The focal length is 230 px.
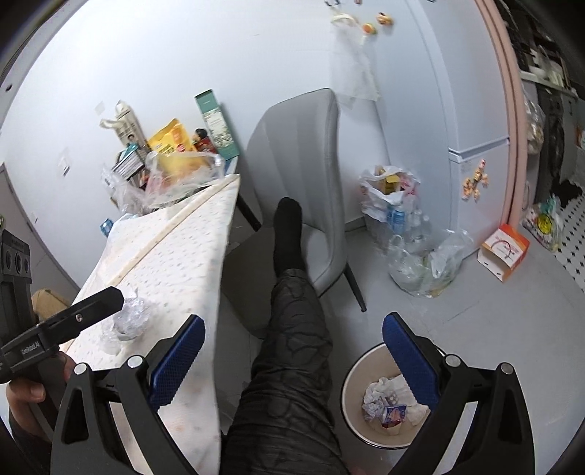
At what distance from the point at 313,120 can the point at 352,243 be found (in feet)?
3.012

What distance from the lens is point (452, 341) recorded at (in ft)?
2.189

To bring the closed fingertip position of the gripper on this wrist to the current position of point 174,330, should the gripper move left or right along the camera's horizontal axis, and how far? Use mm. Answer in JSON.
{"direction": "left", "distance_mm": 140}

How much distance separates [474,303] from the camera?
0.725 metres

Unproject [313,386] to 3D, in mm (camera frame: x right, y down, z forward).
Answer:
(34, 219, 314)

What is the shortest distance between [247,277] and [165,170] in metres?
0.435

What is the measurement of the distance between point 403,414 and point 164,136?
4.131ft

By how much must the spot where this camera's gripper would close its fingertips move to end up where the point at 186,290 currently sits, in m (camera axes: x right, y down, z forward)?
(-0.144, 0.017, 0.148)

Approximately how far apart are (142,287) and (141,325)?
120 mm

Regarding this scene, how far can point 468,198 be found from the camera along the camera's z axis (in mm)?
678

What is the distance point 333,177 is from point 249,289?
424 millimetres

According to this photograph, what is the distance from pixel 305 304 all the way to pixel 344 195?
2.952 feet

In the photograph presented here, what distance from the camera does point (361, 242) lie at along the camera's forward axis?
1.299m

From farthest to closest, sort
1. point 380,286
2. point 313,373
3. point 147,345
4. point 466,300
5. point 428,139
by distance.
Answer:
point 380,286 > point 466,300 > point 428,139 > point 313,373 > point 147,345

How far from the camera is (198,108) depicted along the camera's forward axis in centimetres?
84.4

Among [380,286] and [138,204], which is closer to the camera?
[138,204]

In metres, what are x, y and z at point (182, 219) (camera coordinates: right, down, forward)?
(-0.274, -0.079, 0.513)

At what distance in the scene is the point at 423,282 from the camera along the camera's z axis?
2.715 feet

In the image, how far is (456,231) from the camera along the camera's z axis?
2.347ft

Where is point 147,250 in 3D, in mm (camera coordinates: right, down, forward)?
(-343, 0, 455)

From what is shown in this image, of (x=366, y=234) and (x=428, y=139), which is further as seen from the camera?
(x=366, y=234)

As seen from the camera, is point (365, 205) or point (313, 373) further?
point (365, 205)

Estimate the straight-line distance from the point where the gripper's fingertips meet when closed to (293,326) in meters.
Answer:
0.319

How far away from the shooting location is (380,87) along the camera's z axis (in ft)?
2.498

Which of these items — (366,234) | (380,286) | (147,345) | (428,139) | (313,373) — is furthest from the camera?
(366,234)

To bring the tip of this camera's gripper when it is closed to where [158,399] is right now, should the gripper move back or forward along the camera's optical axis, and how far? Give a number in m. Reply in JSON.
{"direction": "back", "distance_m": 0.074}

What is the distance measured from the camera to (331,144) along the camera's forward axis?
0.479 meters
